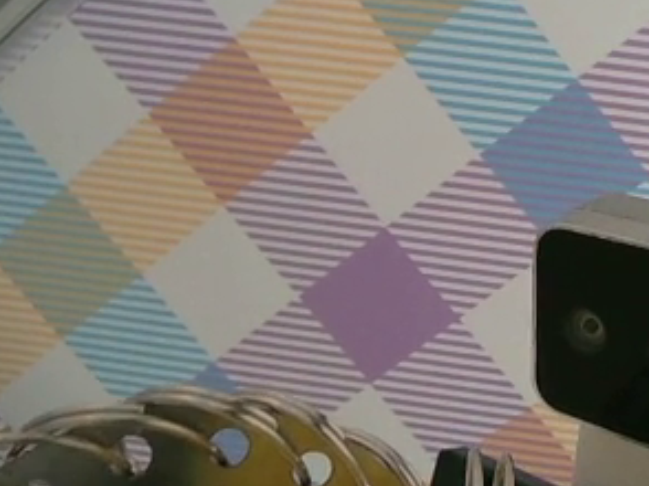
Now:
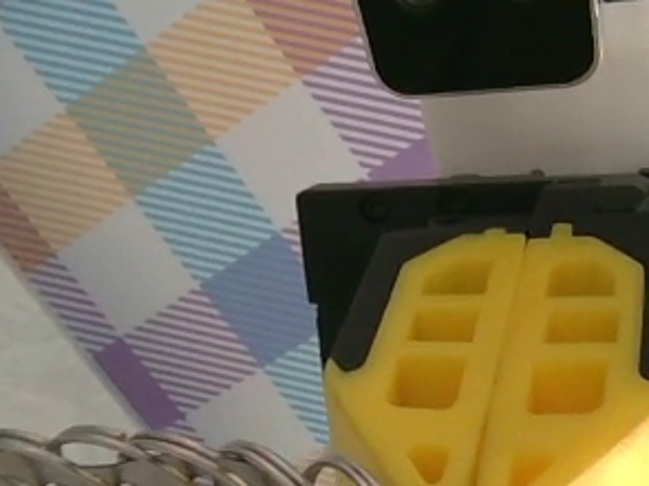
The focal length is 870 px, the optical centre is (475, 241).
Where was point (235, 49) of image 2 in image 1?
[156, 181]
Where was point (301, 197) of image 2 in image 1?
moved
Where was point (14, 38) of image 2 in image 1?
out of view
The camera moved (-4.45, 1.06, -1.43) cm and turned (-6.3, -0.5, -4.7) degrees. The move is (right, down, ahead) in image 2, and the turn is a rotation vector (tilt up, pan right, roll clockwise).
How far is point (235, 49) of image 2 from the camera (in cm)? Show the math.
Same point in image 1: (156, 181)
Lens distortion: small
Without the rotation = (156, 181) rotated by (6.3, 0.5, 4.7) degrees = (170, 58)
Disparity in x = 170 − 235 = -65 px
Pixels from centre = 170 − 475 = -305 px
Depth = (focal length × move right − pixels from centre × move ahead) ÷ disparity = (870 × (-4.45) − (-305) × (-1.43)) ÷ (-65) = (-3871.5 − 436.15) ÷ (-65) = -4307.65 ÷ (-65) = 66.3 cm
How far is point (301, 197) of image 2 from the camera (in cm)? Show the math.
Same point in image 1: it moved, so can't triangulate
Depth ≈ 16.9 cm
